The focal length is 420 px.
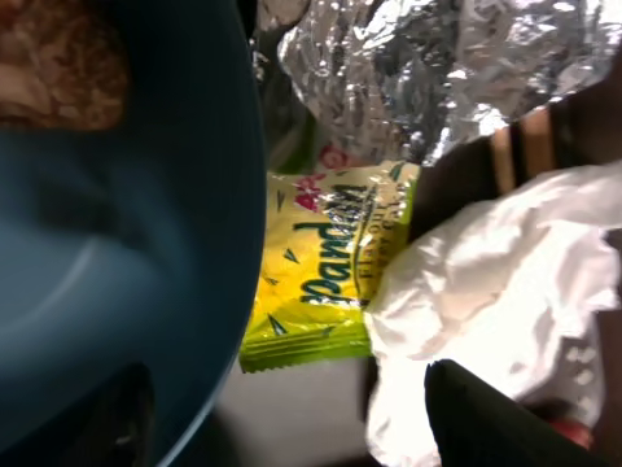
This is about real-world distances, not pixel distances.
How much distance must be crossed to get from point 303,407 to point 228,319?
0.084m

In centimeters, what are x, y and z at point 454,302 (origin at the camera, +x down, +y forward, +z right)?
(2.0, 12.3, 4.1)

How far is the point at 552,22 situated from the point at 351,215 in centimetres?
6.7

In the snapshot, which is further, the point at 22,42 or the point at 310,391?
the point at 310,391

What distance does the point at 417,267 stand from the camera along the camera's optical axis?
0.118 meters

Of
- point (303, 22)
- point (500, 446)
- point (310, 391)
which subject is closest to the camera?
point (500, 446)

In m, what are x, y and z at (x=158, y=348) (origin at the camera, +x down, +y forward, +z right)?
(0.030, 0.107, -0.039)

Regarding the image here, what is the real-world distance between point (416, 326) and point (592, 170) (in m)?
0.064

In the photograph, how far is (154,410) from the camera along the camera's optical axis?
3.70 inches

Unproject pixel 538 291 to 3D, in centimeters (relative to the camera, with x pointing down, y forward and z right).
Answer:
(1.7, 12.7, 6.7)

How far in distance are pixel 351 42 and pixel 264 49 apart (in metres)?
0.022

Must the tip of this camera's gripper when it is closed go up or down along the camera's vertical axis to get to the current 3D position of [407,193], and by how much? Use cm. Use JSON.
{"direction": "up", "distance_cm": 4.5}

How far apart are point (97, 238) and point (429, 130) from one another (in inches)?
3.84

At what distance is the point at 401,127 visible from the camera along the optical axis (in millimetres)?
110

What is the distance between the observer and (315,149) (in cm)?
10.8

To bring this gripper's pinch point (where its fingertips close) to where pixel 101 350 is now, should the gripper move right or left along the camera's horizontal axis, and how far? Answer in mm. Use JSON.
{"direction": "left", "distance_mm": 55}

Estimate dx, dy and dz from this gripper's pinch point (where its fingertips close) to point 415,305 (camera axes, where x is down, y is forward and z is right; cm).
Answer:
(-1.4, 2.4, 3.5)

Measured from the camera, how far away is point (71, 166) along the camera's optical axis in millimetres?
113

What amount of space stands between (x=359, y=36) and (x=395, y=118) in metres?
0.022

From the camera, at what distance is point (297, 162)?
10.8cm

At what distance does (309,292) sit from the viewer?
0.115 m

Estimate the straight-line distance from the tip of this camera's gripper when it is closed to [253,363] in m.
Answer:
0.022

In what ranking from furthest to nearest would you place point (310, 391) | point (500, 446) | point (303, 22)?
point (310, 391) → point (303, 22) → point (500, 446)

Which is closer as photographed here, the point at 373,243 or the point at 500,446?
the point at 500,446

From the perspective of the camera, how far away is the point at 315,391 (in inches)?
6.12

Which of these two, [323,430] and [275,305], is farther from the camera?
[323,430]

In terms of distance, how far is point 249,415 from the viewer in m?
0.155
